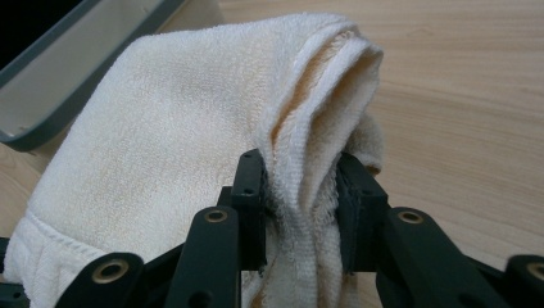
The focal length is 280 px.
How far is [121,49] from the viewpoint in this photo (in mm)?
243

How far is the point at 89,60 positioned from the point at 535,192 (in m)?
0.48

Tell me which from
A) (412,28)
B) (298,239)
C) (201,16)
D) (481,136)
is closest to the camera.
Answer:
(298,239)

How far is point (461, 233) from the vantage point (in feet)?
0.50

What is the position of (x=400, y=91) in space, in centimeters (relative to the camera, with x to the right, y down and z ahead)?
(10.1, -4.8, 21.8)

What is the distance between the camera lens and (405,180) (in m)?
0.18

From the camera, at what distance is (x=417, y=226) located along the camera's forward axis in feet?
0.21

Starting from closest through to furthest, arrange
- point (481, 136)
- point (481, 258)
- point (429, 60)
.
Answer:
point (481, 258)
point (481, 136)
point (429, 60)

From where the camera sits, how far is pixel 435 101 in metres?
0.20

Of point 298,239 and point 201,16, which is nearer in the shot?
point 298,239

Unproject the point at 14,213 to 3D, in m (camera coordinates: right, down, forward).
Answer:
(-0.288, 0.067, 0.311)

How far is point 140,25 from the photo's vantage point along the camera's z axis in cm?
25.1

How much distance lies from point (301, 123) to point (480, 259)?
0.14 meters

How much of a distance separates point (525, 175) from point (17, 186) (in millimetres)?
492

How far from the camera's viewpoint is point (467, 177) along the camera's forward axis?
16.6 centimetres

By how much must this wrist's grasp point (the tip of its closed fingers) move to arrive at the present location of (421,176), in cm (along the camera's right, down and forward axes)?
(8.6, 0.8, 6.4)

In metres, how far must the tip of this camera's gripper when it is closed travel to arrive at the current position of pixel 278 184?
0.04

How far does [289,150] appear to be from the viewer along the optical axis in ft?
0.24

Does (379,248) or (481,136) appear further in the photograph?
(481,136)

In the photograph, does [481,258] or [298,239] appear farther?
[481,258]

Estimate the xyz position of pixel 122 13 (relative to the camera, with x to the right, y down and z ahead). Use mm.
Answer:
(-218, -205, 405)

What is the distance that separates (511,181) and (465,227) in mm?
39

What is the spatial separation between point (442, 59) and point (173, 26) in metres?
0.25

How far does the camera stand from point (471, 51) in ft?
0.71

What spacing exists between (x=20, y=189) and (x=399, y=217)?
0.43 meters

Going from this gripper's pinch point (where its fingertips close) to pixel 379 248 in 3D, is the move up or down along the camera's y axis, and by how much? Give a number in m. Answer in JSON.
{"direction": "down", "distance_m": 0.018}

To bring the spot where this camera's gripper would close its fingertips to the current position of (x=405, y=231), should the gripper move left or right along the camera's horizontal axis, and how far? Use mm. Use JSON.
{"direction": "right", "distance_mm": 21}
